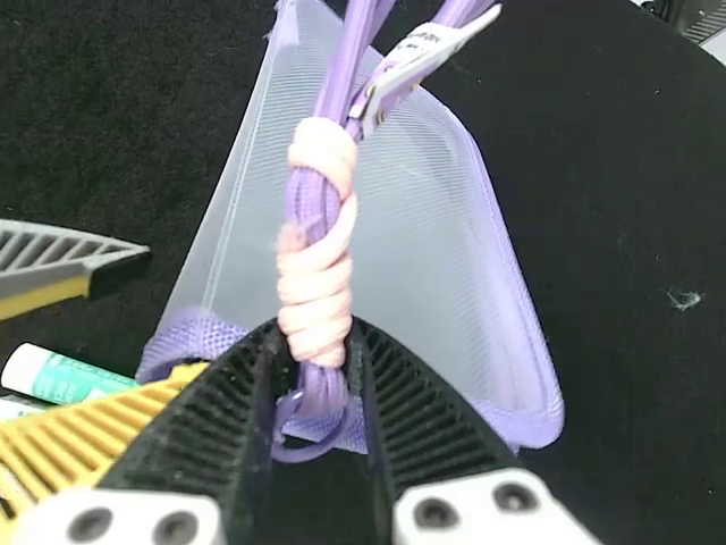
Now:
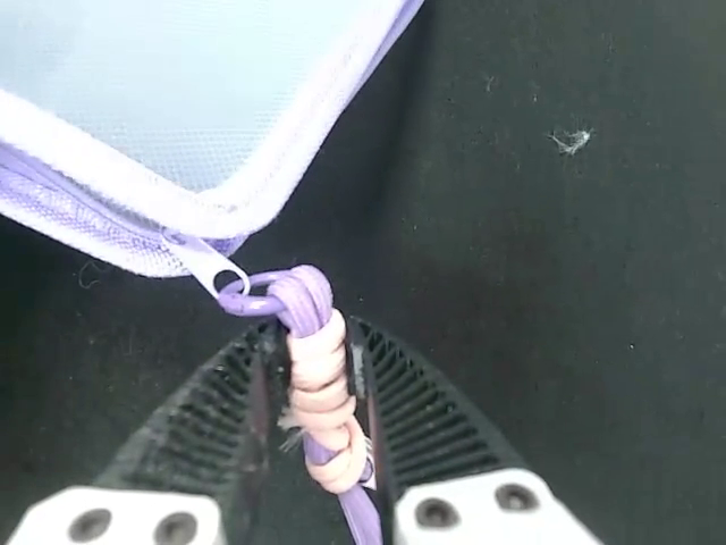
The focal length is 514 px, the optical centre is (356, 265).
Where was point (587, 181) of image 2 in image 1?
[691, 335]
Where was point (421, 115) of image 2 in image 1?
[561, 253]
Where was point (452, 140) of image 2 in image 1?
[582, 278]
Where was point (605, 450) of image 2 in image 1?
out of view
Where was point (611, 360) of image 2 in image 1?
[686, 497]
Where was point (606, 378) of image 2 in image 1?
[678, 511]
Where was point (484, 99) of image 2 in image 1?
[615, 250]
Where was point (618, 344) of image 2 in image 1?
[694, 484]
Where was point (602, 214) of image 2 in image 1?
[700, 367]
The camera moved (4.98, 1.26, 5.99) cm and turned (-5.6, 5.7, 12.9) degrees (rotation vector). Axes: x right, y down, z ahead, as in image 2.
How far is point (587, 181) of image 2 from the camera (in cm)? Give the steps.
Match in image 1: (691, 335)
Lens distortion: small
With the camera's turn undone = (691, 335) rotated by (5.6, -5.7, -12.9) degrees = (623, 216)
Parallax in x = 623 − 587 = 36 px
Pixels from centre = 623 − 356 = 267 px
Depth = (focal length × move right − pixels from centre × move ahead) ÷ parallax = (514 × 4.98 − 267 × 5.99) ÷ 36 = (2559.72 − 1599.33) ÷ 36 = 960.39 ÷ 36 = 26.7 cm
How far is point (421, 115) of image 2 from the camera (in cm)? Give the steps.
Match in image 1: (561, 253)
Lens distortion: small
With the camera's turn undone = (561, 253) rotated by (5.6, -5.7, -12.9) degrees = (493, 165)
Parallax in x = 493 − 421 = 72 px
Pixels from centre = 493 − 356 = 137 px
Depth = (focal length × move right − pixels from centre × move ahead) ÷ parallax = (514 × 4.98 − 137 × 5.99) ÷ 72 = (2559.72 − 820.63) ÷ 72 = 1739.09 ÷ 72 = 24.2 cm
